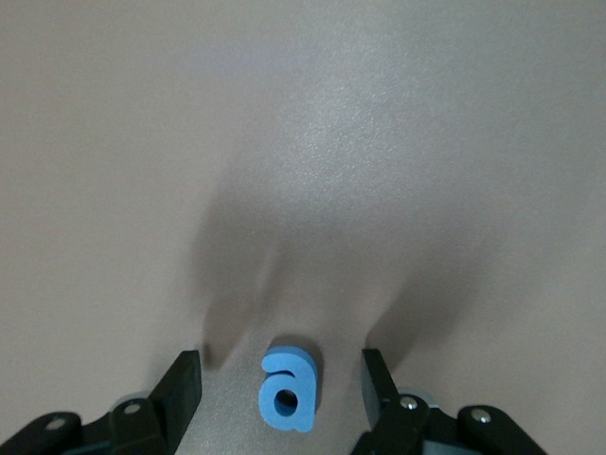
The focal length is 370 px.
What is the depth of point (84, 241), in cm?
16.0
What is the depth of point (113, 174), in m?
0.16
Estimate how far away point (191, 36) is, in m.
0.15
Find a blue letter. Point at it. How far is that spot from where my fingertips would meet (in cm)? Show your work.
Where the fingertips would meet: at (280, 362), depth ≈ 16.4 cm
Blue letter: at (287, 393), depth ≈ 15.6 cm
Ahead = object depth − fingertip depth = 15.6 − 16.4 = -0.8 cm
Right of the fingertips ≈ 0.3 cm
Down from the fingertips ≈ 1.1 cm
Total distance = √(ahead² + right² + down²) = √((-0.8)² + 0.3² + 1.1²) = 1.4 cm
